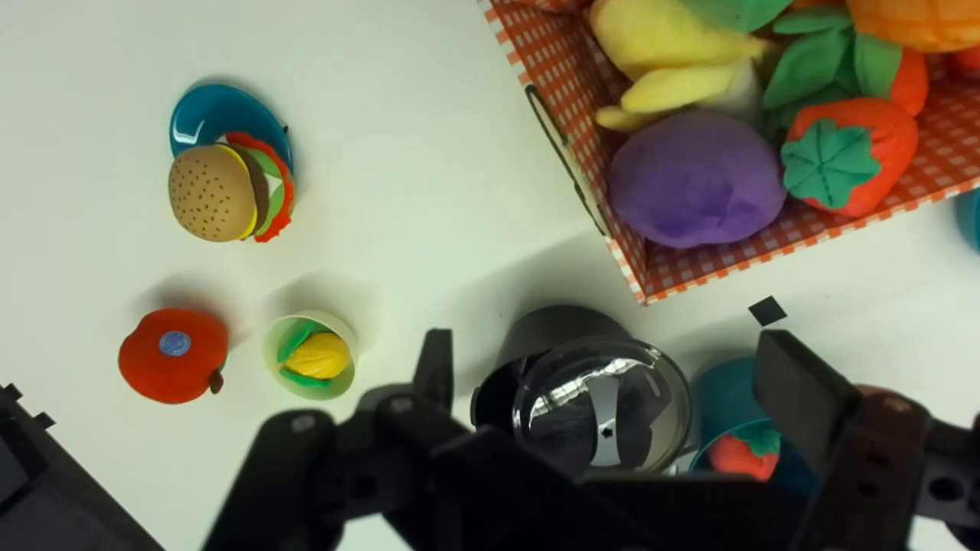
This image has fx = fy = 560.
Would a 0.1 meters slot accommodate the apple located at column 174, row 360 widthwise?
Yes

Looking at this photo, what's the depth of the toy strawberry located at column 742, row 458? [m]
0.391 meters

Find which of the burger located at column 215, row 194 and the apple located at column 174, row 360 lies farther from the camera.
The apple

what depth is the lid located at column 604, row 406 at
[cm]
33.8 centimeters

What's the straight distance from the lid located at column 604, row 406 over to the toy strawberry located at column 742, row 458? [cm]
12.9 centimeters

